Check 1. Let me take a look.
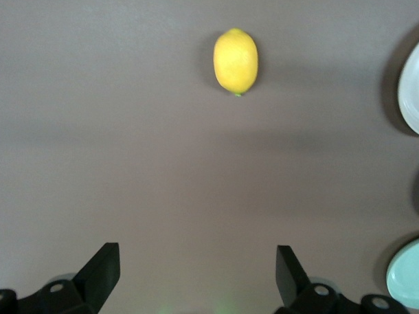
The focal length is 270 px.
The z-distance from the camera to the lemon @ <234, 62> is 35.5cm.
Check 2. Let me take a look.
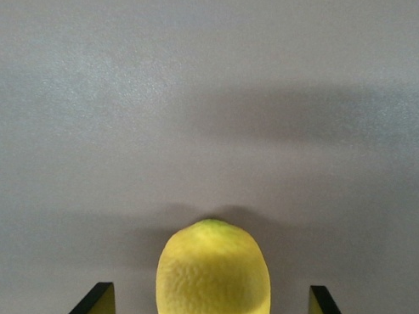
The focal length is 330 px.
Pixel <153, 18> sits 19.0cm from the camera.
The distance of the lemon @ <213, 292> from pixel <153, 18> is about 15.0cm.
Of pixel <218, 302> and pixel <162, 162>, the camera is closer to pixel <218, 302>.
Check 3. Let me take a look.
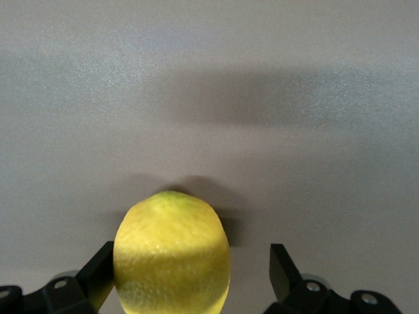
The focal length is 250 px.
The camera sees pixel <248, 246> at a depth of 17.7cm.
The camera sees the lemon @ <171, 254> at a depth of 11.6cm.
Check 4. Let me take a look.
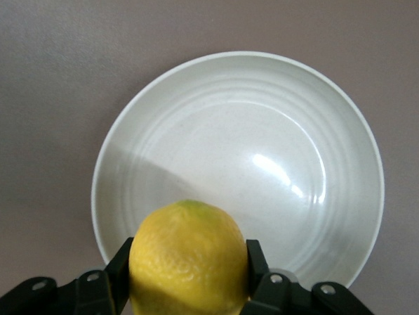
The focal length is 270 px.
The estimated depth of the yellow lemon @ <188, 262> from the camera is 11.5cm.
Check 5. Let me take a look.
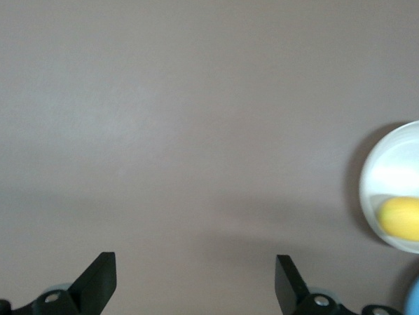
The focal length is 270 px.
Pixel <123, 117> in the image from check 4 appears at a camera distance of 16.8cm.
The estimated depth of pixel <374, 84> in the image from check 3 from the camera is 14.9cm.
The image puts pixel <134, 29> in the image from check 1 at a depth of 39.6cm.
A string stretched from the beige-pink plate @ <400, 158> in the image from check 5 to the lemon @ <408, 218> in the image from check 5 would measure 10.0cm.
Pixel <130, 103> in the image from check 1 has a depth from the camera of 43.8cm.
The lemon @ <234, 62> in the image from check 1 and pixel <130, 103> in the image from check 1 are 18.7cm apart.
